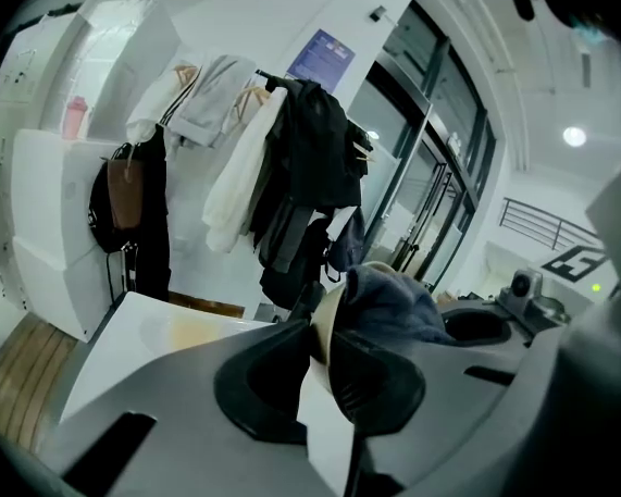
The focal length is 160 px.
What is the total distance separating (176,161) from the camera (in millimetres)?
653

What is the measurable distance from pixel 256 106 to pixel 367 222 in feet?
4.650

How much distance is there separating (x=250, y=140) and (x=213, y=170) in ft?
1.469

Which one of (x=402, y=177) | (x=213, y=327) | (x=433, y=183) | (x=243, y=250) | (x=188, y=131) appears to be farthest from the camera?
(x=433, y=183)

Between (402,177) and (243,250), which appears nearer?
(243,250)

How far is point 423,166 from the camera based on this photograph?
1.635 m

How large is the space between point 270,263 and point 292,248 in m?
0.125

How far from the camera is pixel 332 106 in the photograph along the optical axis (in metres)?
0.548

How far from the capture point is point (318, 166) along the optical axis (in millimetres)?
553

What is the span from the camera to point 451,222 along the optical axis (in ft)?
7.194

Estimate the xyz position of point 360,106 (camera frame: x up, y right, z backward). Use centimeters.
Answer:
(131.5, 46.3, -118.1)

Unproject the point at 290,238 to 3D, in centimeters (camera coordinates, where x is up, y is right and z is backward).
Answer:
(4.3, -8.6, -71.2)

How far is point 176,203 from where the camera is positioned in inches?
29.65

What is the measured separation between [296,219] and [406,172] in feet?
4.800

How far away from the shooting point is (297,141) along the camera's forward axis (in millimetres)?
513

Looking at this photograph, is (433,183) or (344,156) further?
(433,183)

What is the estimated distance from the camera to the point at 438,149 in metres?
1.552

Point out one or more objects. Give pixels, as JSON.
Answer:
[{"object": "cream bowl", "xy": [324, 313]}, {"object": "cloth", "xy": [396, 302]}]
